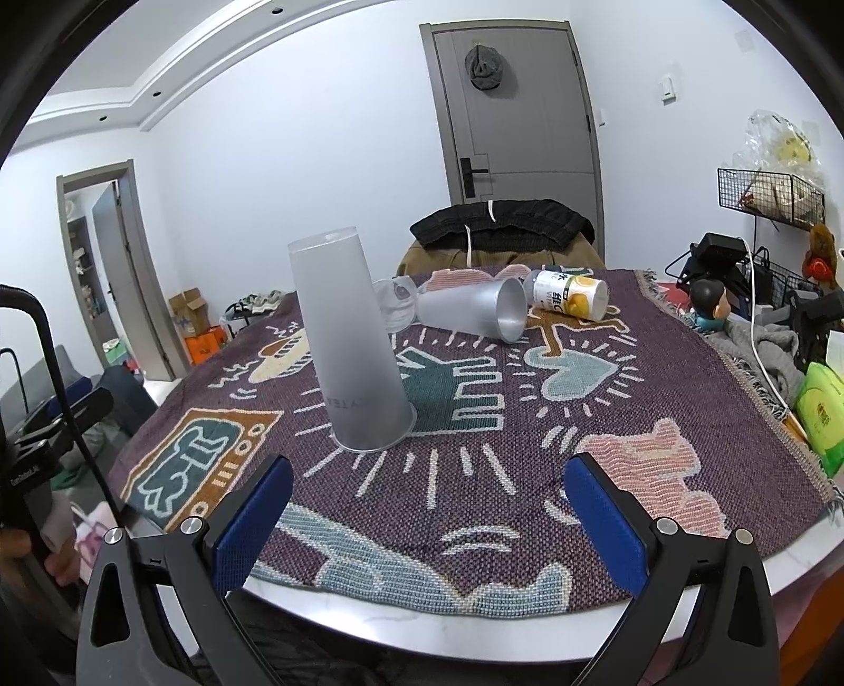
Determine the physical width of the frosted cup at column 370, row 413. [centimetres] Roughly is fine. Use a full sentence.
The estimated width of the frosted cup at column 370, row 413 is 6 centimetres.
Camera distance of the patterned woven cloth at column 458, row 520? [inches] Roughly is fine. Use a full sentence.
The z-distance from the camera to the patterned woven cloth at column 458, row 520 is 8 inches.
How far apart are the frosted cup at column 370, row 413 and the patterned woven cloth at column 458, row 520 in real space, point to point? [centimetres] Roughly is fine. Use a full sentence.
The estimated distance from the patterned woven cloth at column 458, row 520 to the frosted cup at column 370, row 413 is 12 centimetres.
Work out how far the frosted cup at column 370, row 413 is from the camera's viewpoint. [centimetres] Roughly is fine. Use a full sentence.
The depth of the frosted cup at column 370, row 413 is 27 centimetres.
